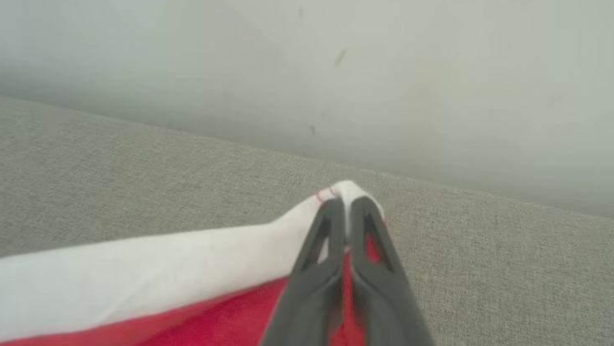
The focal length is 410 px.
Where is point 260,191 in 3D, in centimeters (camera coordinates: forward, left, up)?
(25.2, 2.8, -1.2)

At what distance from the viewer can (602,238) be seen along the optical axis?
207 millimetres

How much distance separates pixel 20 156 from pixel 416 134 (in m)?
0.304

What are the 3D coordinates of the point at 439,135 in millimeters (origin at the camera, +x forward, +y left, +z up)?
(367, -123, 35)

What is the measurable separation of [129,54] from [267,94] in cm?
14.7

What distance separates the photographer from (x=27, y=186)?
265 millimetres

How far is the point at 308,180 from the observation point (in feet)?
0.844

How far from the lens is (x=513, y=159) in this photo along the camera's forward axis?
356 mm

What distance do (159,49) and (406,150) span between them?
25.7 centimetres

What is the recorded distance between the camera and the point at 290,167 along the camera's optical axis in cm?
26.8

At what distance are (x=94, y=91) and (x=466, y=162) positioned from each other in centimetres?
40.5

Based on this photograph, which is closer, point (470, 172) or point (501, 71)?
point (501, 71)

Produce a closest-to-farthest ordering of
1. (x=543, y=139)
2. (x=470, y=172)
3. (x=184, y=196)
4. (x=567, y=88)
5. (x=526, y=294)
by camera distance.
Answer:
(x=526, y=294), (x=184, y=196), (x=567, y=88), (x=543, y=139), (x=470, y=172)

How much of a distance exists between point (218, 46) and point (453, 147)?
23.6 cm

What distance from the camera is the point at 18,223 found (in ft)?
0.797

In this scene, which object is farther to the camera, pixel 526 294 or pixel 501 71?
pixel 501 71

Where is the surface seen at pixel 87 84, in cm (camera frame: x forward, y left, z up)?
(47.7, 23.6, 9.5)

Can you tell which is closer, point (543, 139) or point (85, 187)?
point (85, 187)

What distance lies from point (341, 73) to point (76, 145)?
21.0cm

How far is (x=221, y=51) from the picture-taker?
15.47 inches

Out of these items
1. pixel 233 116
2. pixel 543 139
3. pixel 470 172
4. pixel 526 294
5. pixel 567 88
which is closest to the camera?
pixel 526 294

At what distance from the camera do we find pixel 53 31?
45.0cm

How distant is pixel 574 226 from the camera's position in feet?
0.704
